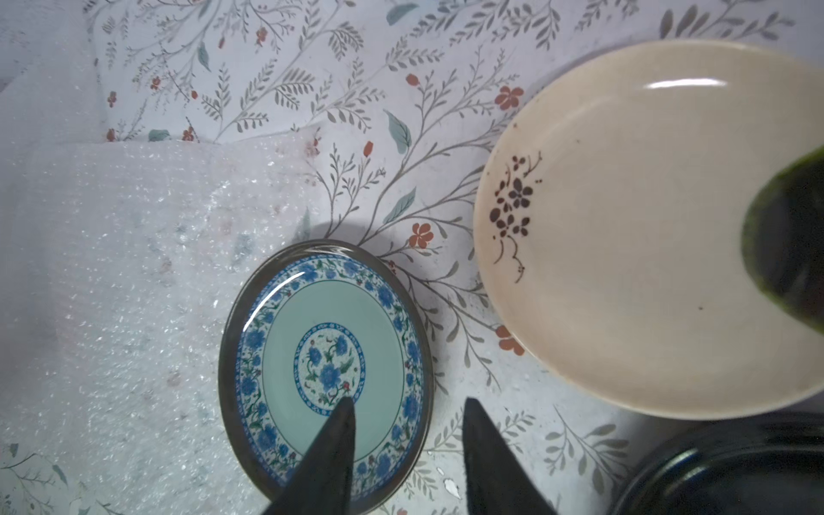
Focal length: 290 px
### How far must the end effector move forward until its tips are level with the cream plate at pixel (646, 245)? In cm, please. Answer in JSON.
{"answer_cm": 6.4}

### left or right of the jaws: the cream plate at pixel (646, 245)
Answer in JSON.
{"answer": "right"}

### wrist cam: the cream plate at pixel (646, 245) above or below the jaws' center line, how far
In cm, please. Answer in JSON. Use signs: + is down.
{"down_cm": -2.9}

